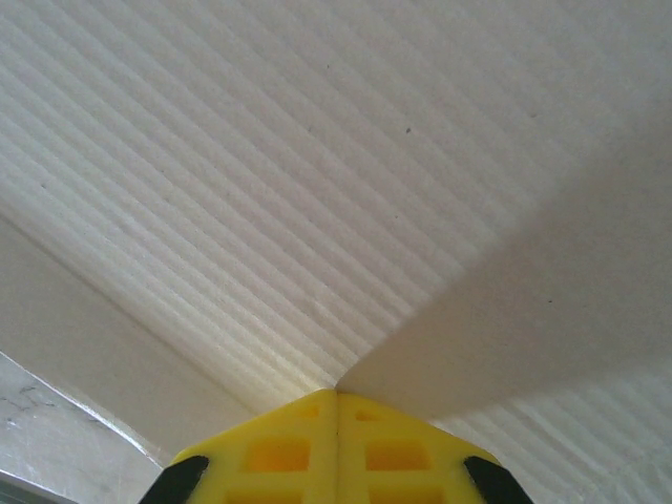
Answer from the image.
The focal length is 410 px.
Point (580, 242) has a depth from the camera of 0.07 m.
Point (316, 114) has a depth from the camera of 0.07 m.
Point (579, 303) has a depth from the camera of 0.07 m.
